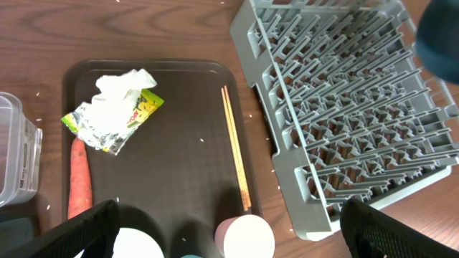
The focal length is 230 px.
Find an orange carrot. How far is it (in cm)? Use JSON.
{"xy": [80, 197], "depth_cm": 32.2}
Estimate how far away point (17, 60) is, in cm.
37.0
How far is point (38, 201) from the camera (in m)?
0.33
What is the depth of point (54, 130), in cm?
35.8
